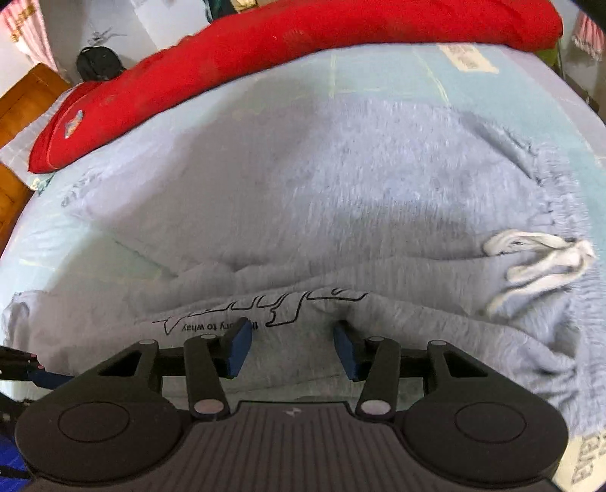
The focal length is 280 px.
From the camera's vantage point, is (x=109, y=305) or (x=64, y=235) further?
(x=64, y=235)

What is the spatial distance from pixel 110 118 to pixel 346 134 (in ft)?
2.107

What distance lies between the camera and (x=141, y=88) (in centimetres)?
48.4

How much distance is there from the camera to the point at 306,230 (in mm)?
228

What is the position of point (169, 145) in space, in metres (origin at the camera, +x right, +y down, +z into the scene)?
(-0.220, -0.191, 0.395)

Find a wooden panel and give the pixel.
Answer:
[23,110]

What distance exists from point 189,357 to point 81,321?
0.306m

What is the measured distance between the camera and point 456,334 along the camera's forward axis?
0.126 meters

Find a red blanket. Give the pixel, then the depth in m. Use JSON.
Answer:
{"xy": [303, 49], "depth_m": 0.413}

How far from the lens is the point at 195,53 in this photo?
436mm

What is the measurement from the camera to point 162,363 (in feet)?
0.281

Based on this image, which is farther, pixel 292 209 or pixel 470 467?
pixel 292 209

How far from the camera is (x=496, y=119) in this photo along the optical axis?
238 mm

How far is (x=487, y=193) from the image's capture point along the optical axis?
19.1 centimetres

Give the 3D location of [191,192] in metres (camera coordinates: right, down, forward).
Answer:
(-0.132, -0.082, 0.304)

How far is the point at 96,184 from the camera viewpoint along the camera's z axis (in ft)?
1.461

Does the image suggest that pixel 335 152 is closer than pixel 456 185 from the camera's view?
No

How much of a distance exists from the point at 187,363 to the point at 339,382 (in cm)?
9.1

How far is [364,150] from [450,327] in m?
0.192

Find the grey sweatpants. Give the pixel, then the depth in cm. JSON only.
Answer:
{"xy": [340, 196], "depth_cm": 23.6}
